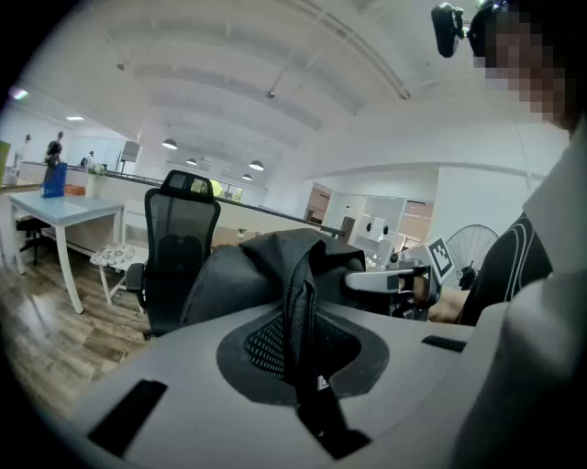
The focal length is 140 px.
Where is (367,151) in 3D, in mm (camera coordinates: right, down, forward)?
(1262, -1409, 2016)

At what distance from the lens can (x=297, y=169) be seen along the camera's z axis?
403.0 centimetres

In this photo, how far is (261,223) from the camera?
152.3 centimetres

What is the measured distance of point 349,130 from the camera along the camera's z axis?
7.758 ft

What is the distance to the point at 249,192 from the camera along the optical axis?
229.84 inches

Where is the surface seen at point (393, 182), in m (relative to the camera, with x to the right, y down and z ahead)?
(2.423, -1.228, 2.822)

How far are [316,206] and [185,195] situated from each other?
14.446 ft

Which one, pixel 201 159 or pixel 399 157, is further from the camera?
pixel 201 159

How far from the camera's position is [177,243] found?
0.785 m

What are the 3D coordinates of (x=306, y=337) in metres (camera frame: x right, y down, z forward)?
(0.009, 0.077, 0.087)

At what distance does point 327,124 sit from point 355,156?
1.559 meters

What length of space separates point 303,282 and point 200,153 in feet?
23.083

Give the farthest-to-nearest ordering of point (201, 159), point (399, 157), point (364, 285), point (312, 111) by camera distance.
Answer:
point (201, 159) > point (312, 111) > point (399, 157) > point (364, 285)

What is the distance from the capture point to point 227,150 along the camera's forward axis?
4.700 m

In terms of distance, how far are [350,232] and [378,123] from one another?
79.30 inches

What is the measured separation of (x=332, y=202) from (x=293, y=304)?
16.728 feet

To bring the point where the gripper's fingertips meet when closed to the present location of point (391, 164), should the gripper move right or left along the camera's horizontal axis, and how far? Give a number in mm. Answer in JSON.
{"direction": "right", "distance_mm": 1429}

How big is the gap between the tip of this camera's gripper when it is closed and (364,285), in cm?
10.4

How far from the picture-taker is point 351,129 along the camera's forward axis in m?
2.327

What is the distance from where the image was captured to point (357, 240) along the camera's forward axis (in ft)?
13.539

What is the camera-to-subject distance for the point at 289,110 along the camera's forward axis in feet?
9.234

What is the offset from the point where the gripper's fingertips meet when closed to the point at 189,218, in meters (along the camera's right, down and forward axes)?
(-0.742, -0.157, 0.725)

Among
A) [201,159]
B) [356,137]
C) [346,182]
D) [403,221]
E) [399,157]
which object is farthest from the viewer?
[201,159]

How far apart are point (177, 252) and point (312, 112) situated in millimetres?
3842

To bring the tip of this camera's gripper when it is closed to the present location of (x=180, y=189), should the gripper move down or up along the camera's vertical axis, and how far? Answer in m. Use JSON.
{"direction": "up", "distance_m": 0.341}

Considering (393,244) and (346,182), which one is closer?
(393,244)

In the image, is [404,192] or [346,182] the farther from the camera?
[346,182]
